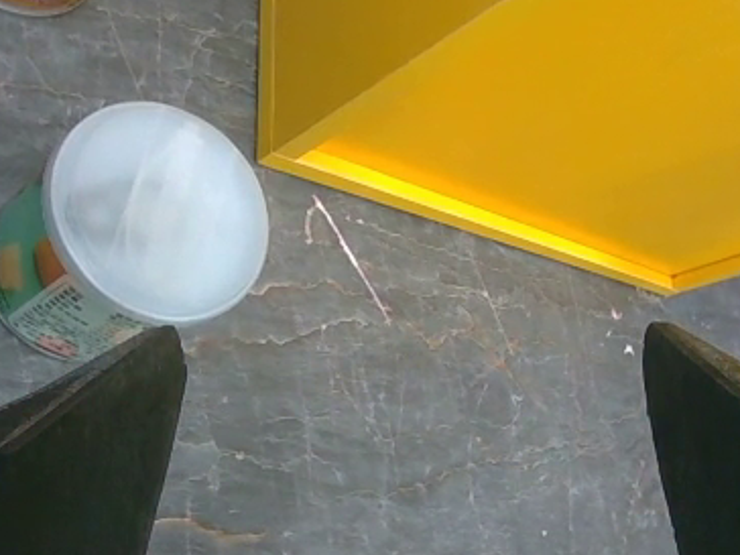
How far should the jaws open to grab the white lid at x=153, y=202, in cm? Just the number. 7
